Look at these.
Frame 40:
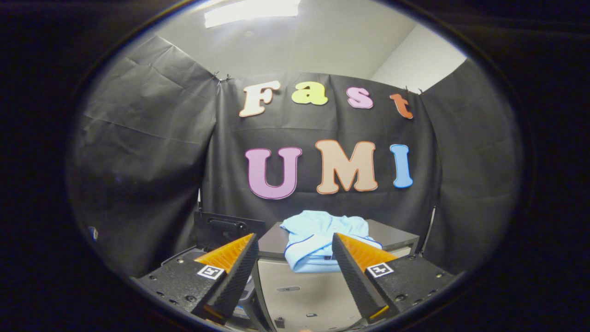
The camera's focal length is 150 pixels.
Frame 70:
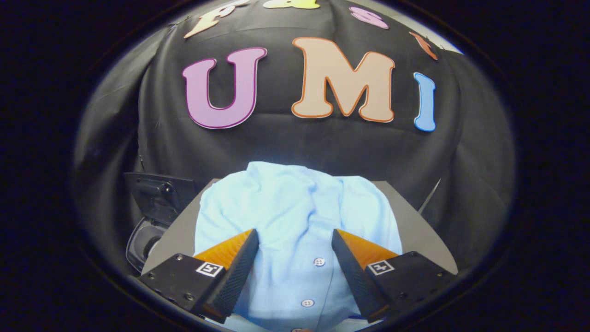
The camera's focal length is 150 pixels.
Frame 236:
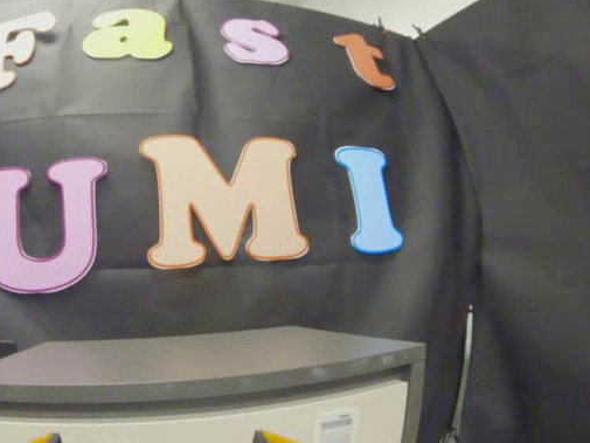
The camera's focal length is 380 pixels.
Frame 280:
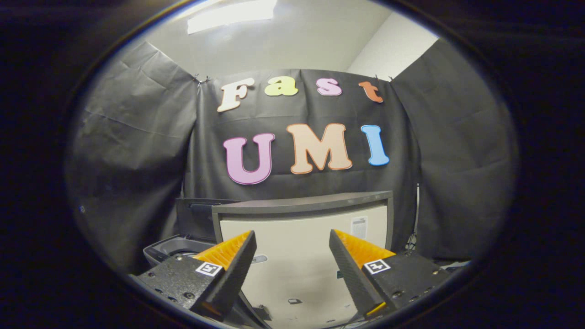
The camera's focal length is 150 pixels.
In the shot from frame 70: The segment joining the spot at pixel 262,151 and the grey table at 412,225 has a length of 43 cm.
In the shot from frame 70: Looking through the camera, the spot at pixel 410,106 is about 37 cm away.
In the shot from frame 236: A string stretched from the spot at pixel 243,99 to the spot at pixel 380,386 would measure 77 cm.
